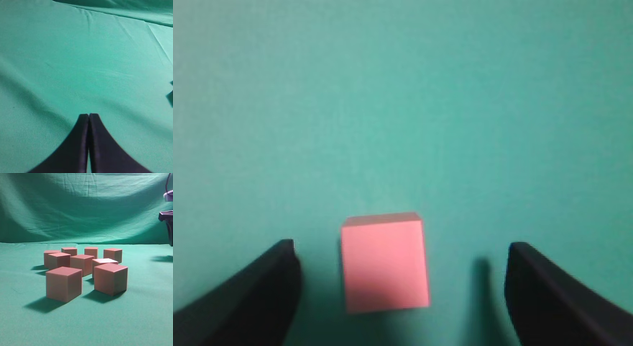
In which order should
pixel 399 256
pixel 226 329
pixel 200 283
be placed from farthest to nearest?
pixel 200 283 → pixel 399 256 → pixel 226 329

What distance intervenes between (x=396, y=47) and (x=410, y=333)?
0.13 m

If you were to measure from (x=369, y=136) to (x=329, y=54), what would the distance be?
41 millimetres

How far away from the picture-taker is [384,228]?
126 mm

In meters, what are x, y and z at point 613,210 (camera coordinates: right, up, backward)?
(0.096, -0.023, -0.163)

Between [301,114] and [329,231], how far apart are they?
0.171 ft

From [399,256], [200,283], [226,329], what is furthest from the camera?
[200,283]

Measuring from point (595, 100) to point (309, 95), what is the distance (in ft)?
0.43

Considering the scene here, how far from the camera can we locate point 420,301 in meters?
0.12

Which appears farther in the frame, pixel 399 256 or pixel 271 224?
pixel 271 224

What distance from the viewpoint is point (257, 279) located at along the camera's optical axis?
3.48 inches

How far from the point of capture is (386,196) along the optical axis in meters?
0.15

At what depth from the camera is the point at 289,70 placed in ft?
0.52

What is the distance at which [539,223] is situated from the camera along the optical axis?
0.16 m

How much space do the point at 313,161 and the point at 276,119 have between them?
24mm

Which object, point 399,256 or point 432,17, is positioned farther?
point 432,17

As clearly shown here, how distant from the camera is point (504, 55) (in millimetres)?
165

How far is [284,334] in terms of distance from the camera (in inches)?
4.14

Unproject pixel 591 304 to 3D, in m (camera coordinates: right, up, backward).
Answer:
(0.042, -0.033, -0.081)

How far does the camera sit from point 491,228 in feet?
0.52

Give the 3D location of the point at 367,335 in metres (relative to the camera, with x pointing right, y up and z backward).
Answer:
(-0.015, -0.074, -0.151)

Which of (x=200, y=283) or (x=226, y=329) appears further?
(x=200, y=283)
